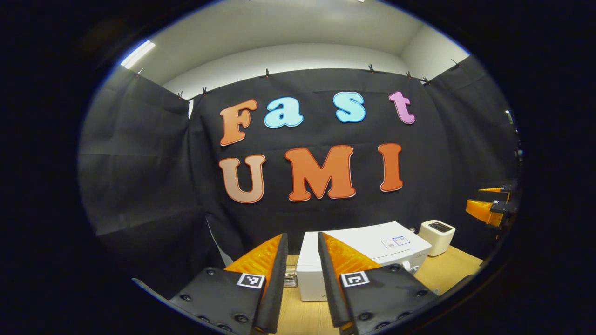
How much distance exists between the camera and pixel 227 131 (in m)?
0.839

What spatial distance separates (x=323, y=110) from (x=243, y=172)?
613 millimetres

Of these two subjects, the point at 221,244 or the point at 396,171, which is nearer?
the point at 396,171

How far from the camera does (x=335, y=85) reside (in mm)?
760

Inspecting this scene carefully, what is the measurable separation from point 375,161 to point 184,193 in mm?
1130

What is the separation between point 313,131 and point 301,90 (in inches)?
13.01

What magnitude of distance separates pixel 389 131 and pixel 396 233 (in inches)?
24.31

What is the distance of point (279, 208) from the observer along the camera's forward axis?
31.32 inches

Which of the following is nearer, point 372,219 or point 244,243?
point 372,219

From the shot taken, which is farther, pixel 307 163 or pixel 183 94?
pixel 183 94

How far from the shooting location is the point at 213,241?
2.731ft

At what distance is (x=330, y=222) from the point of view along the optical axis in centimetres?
74.8

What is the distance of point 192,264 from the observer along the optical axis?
22.39 inches

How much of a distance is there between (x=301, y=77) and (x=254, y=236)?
1201 mm

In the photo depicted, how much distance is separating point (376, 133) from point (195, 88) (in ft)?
5.041

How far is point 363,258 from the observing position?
85 millimetres

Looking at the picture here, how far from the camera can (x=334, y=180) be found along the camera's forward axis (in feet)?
2.416

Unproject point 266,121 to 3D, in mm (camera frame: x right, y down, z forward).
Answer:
(-181, -326, 806)

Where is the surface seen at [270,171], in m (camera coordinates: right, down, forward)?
(-0.145, 0.008, 0.801)

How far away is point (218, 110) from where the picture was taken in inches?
33.99

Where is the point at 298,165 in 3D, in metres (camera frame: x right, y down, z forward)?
(0.004, -0.028, 0.765)
